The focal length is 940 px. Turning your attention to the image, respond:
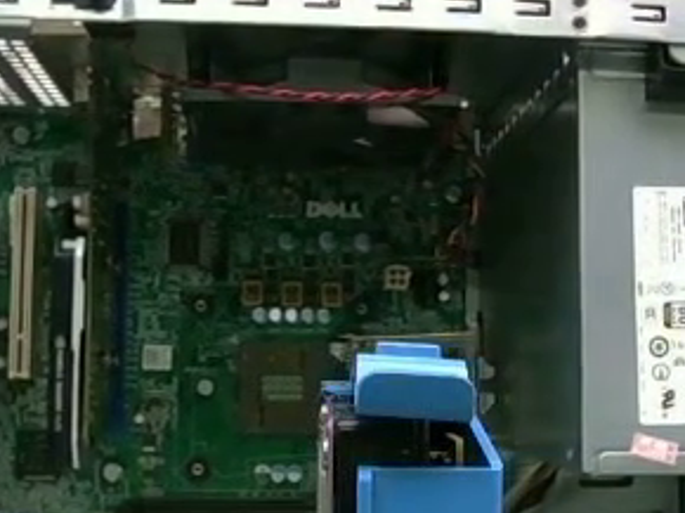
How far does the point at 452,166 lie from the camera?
1.473 feet

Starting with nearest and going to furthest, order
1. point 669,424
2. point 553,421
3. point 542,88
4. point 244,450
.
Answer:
point 669,424 < point 553,421 < point 542,88 < point 244,450

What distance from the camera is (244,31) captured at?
0.29 meters

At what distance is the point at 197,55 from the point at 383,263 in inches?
6.45

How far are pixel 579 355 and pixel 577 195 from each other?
0.174 feet

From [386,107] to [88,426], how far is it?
0.16m

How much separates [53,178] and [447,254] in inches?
7.33

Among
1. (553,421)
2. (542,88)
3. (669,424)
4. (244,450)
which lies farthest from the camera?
(244,450)

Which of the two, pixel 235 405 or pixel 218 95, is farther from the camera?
pixel 235 405

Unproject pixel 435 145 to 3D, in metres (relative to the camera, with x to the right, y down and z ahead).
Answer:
(0.035, -0.041, 0.356)

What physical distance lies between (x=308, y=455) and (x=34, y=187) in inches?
6.79

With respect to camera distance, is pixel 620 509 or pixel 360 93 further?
pixel 620 509

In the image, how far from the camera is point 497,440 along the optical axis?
0.40 meters

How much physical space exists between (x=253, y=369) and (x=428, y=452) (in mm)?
309

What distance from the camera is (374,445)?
125 millimetres

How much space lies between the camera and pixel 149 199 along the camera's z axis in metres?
0.44

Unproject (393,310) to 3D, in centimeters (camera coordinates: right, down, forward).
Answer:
(2.4, 2.6, 43.7)

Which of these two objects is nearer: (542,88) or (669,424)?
(669,424)

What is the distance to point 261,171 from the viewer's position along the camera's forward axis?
0.44 m

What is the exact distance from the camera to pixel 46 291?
0.42 m

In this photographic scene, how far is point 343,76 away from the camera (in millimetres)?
305

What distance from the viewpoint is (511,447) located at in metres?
0.38

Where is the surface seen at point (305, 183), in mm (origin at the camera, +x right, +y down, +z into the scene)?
(-17, -34, 443)
